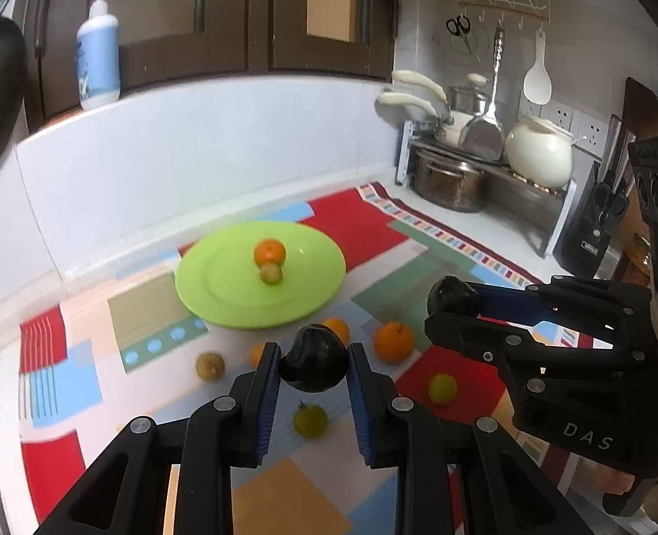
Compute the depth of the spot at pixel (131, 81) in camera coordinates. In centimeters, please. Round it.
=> 27 centimeters
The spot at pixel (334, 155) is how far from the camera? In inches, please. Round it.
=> 21 inches
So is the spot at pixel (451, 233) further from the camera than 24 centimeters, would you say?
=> yes
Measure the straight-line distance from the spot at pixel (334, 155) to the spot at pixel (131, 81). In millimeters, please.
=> 391 millimeters
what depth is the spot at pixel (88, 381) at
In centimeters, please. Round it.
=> 20 centimeters
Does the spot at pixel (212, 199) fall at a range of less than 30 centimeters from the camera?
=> no
